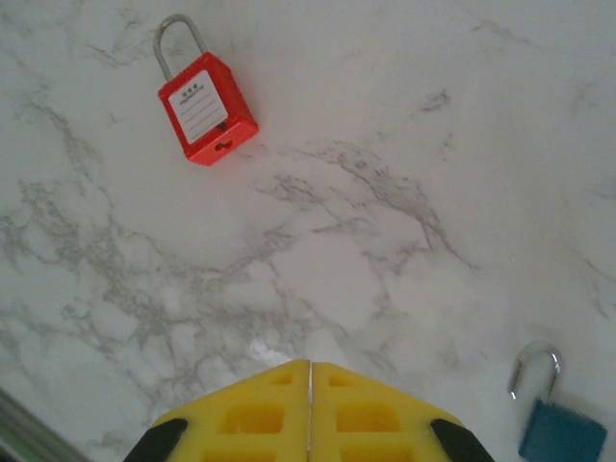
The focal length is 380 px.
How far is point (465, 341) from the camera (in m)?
0.17
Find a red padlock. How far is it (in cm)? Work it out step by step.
Position in the image: (204, 103)
Edge pixels: (162, 104), (230, 70)
Apparent size = sqrt((230 - 162)**2 + (104 - 70)**2) = 76 px
True size ~ 4.1 cm
Distance = focal length * true size / apparent size = 380 * 4.1 / 76 = 20.5 cm
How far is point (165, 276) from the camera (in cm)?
22.9
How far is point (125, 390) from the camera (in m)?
0.24
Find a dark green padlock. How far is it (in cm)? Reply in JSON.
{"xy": [559, 435], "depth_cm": 14.8}
